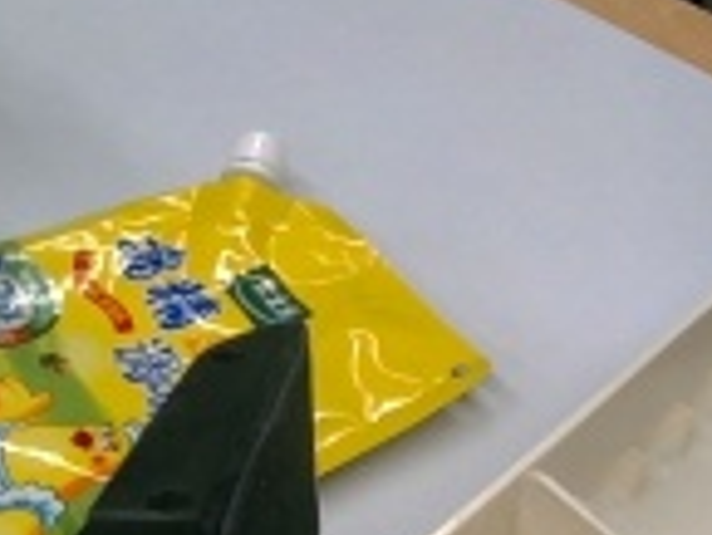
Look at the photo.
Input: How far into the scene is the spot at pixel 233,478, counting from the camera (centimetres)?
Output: 7.4 centimetres
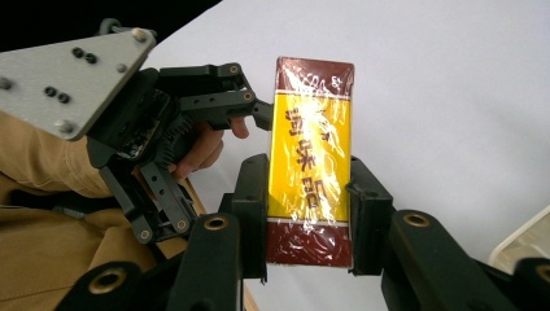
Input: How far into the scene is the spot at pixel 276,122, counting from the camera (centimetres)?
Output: 9.4 centimetres
